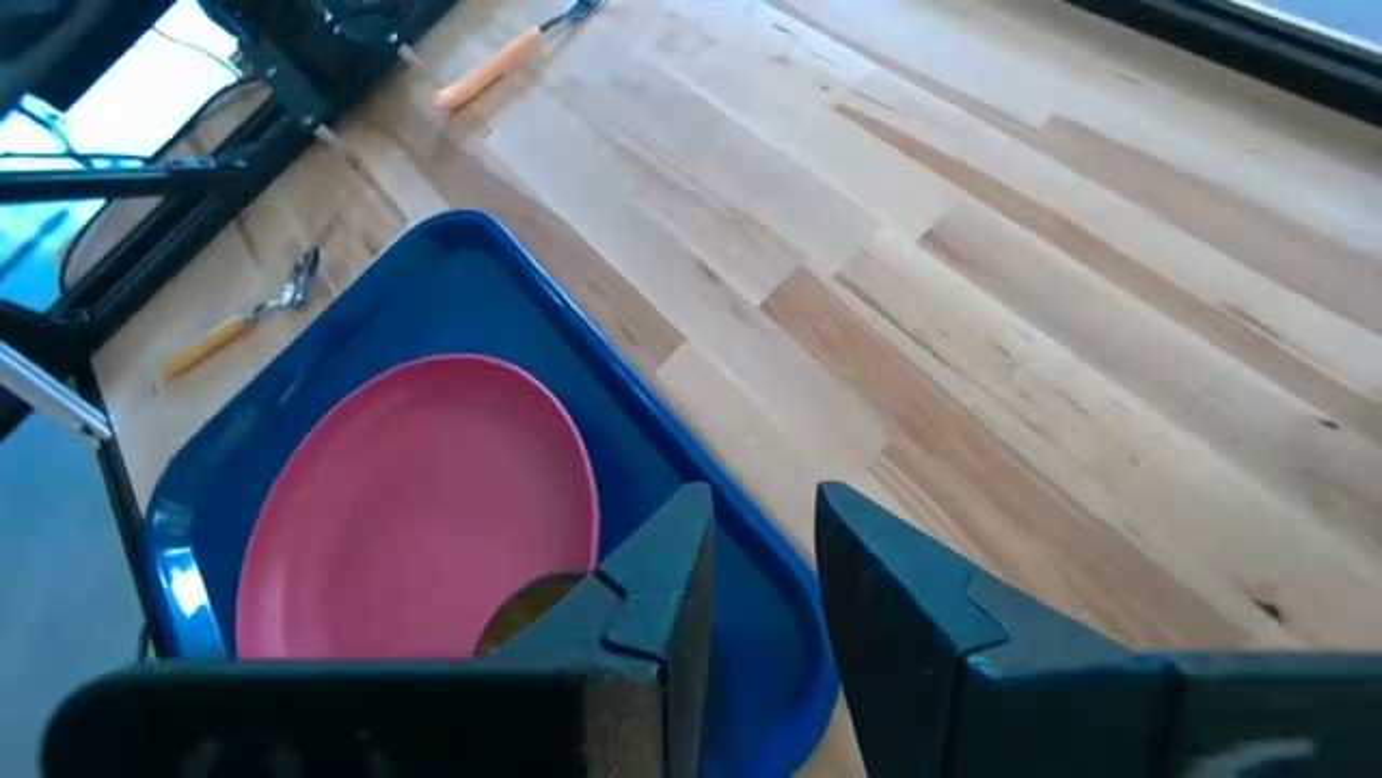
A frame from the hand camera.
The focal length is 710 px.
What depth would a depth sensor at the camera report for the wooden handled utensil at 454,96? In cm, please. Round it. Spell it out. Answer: Sixty-one centimetres.
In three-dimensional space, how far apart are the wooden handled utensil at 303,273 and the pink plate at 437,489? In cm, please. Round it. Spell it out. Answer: Twenty-seven centimetres.
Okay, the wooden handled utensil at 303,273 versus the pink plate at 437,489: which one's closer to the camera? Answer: The pink plate.
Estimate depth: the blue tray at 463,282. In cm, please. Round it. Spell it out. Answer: Fifty-three centimetres.
